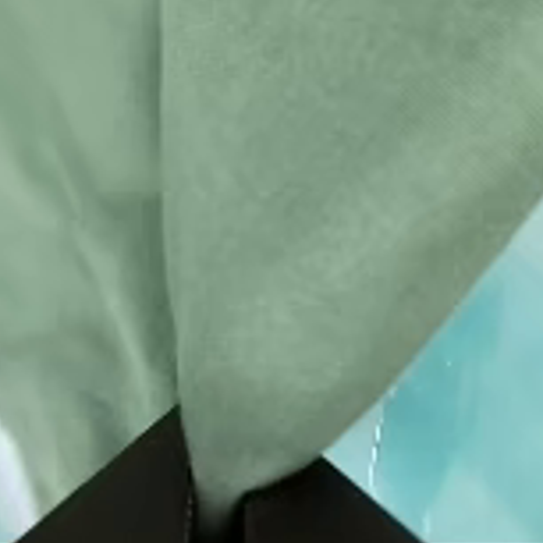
The spot at (317, 498) sits 11.8 centimeters from the camera.
Compared with the spot at (125, 498), the spot at (40, 509) is farther from the lens by 16.5 centimeters.
In camera coordinates, the spot at (143, 491) has a depth of 11.8 centimeters.
The camera is separated from the spot at (140, 516) by 11.0 centimeters.
As far as I can tell, the spot at (314, 477) is 12.5 centimeters from the camera.
